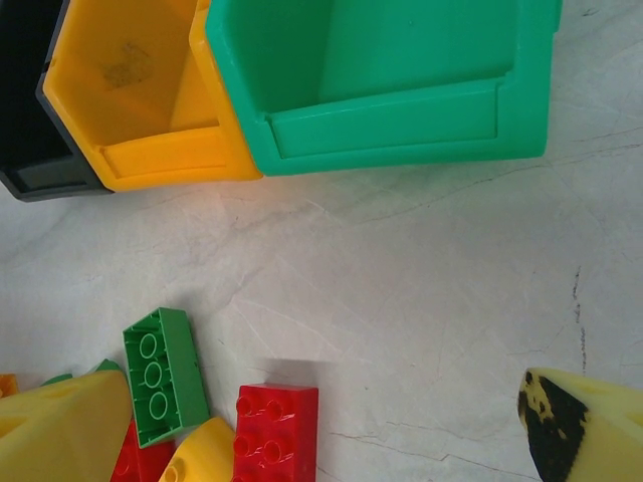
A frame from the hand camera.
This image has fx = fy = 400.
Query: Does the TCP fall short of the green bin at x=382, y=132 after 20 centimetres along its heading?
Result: no
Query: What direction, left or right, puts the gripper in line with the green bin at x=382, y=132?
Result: right
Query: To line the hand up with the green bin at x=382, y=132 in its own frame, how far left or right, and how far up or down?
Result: right 2.4 centimetres / up 4.3 centimetres
